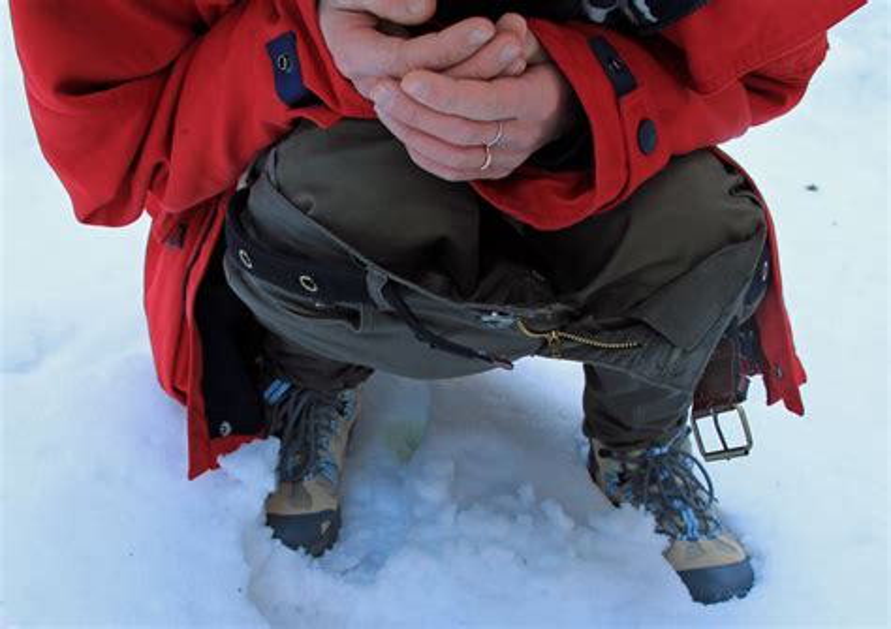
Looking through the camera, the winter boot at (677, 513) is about 4.7 feet away.
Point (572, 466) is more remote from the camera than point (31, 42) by 1.2 feet.
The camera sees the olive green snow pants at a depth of 4.2 feet.
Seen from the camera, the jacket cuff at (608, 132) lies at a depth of 3.8 feet.
